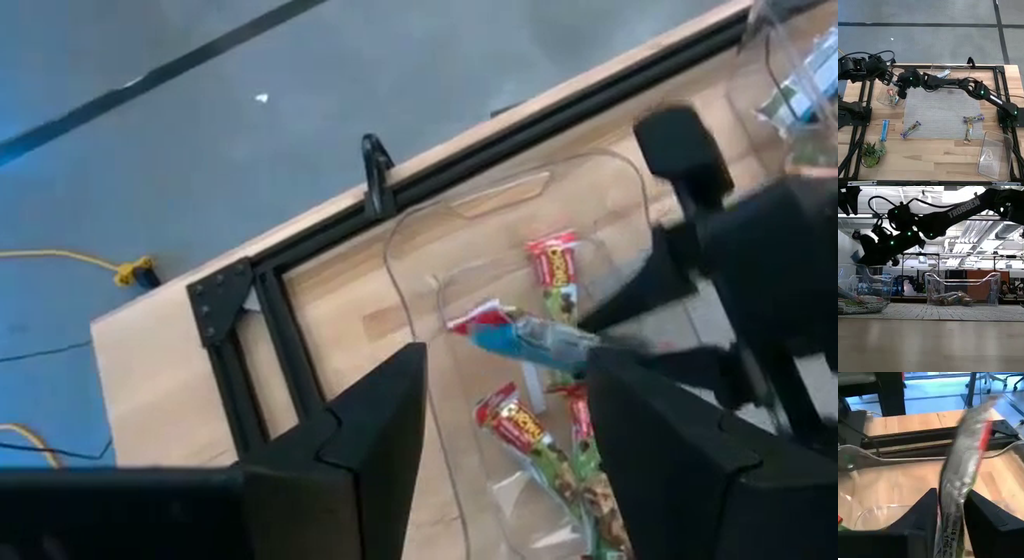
What's the approach-axis offset to the red bars seen at (554, 259) from the fingertips?
I'd say 278mm.
Left or right: which way must the jaws travel to line up with the red bars seen at (554, 259)?
That's right.
